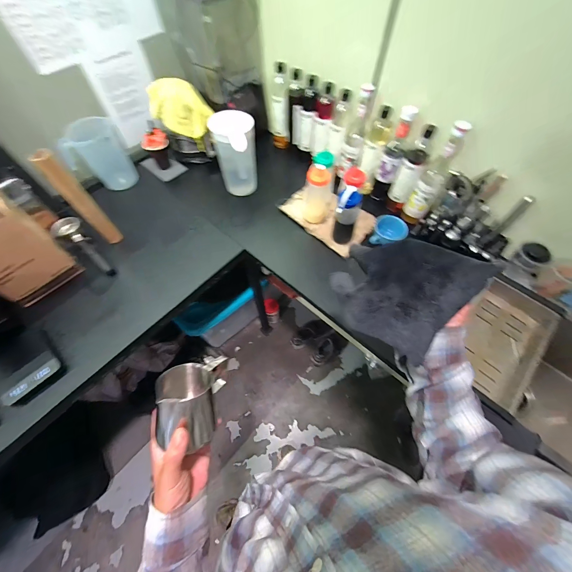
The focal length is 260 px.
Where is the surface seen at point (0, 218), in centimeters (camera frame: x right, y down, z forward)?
(-64.1, -15.0, 59.0)

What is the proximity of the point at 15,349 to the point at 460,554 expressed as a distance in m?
0.987

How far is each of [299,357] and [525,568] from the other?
1.460m

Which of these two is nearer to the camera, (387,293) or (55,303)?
(387,293)

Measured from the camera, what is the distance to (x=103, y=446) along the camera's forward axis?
4.464ft

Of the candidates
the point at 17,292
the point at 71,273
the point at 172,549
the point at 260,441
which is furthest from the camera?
the point at 260,441

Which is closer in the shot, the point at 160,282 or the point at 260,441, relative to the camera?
the point at 160,282

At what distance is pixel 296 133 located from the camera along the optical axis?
99.3 centimetres

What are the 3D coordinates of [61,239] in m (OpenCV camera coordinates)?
(-0.730, -0.150, 0.857)

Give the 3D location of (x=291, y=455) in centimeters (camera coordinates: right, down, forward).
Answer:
(1.1, 34.5, 53.6)

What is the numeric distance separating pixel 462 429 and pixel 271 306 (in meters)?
1.225

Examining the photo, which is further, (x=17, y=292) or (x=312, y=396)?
(x=312, y=396)

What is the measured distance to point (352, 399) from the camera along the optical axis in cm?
150.7

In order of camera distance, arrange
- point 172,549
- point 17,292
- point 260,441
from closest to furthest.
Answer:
point 172,549
point 17,292
point 260,441

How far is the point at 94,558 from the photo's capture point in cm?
119.7

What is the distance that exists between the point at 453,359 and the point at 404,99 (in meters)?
0.709

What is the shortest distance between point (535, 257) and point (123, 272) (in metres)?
1.201

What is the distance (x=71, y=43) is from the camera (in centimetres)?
77.6

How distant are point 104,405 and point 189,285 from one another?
0.992 m

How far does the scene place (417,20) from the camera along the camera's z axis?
59.0 cm

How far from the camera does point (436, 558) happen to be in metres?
0.185

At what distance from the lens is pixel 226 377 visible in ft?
5.105

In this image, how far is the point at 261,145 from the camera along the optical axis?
1.182 meters
